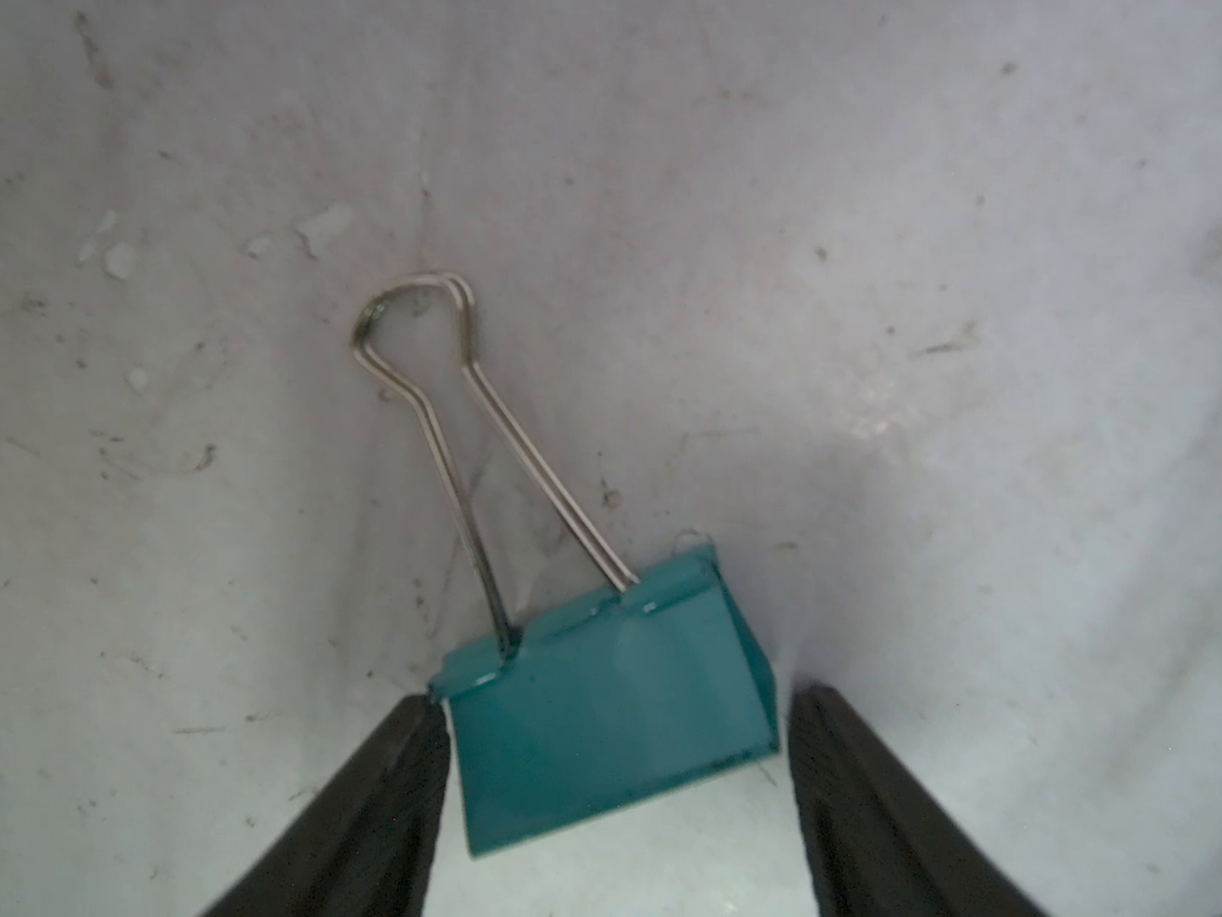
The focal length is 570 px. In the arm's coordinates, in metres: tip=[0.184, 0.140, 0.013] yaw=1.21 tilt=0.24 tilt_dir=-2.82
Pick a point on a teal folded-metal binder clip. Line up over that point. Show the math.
Teal folded-metal binder clip: at (601, 745)
Spot straight below the gripper: (615, 722)
Offset right in the picture ≈ -0.001 m
Offset up in the picture ≈ 0.005 m, ignoring height (the point only appears below the landing spot because of the viewpoint)
Picture right, in the arm's axes = (cos(yaw), sin(yaw)) = (cos(1.21), sin(1.21)) = (0.353, 0.936)
Picture up, in the arm's axes = (-sin(yaw), cos(yaw)) = (-0.936, 0.353)
Move = offset right * picture right + offset up * picture up = -0.001 * (0.353, 0.936) + 0.005 * (-0.936, 0.353) = (-0.005, 0.001) m
Target = tip + move = (0.184, 0.140) + (-0.005, 0.001) = (0.179, 0.141) m
Distance to move = sqrt((-0.005)^2 + 0.001^2) = 0.005 m
Lined up before moving (within 0.02 m)? 0.005 < 0.02, so yes
